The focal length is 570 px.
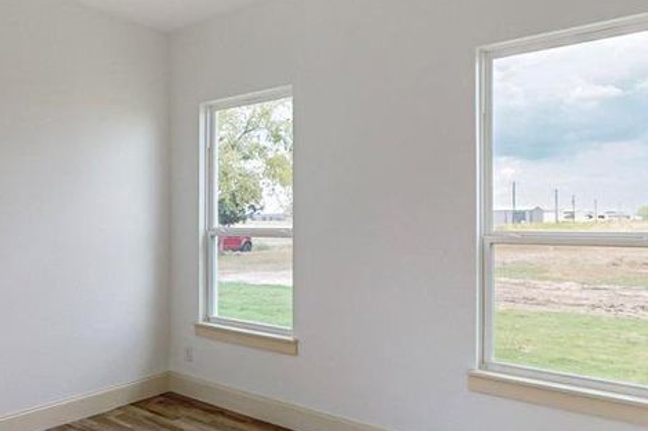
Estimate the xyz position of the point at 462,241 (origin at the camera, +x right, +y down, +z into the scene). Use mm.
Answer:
(706, 135, 3053)

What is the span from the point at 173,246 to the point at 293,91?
1617mm

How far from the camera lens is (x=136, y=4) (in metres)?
3.82

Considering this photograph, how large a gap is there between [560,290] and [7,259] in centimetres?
315

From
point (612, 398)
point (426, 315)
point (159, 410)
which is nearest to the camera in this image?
point (612, 398)

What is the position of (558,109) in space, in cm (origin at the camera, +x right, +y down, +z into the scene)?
(113, -51, 291)

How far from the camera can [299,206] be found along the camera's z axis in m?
3.71

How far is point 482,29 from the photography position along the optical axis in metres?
3.01

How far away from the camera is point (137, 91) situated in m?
4.19

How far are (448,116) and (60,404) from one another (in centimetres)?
306

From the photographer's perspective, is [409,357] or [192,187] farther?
[192,187]

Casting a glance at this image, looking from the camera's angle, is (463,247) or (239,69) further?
(239,69)

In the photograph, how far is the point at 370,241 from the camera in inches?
133

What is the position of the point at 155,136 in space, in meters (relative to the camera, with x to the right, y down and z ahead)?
(-1.34, -0.62, 4.33)

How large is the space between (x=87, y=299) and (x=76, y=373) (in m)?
0.51

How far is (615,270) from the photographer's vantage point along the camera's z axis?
2.74 m

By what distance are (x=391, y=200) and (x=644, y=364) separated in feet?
4.64

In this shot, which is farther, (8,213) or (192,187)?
(192,187)

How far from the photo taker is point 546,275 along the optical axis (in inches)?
115

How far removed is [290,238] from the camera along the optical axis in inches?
153

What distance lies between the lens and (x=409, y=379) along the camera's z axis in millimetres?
3233

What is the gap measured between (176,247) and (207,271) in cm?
35

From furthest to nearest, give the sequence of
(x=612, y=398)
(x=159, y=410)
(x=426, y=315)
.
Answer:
(x=159, y=410), (x=426, y=315), (x=612, y=398)
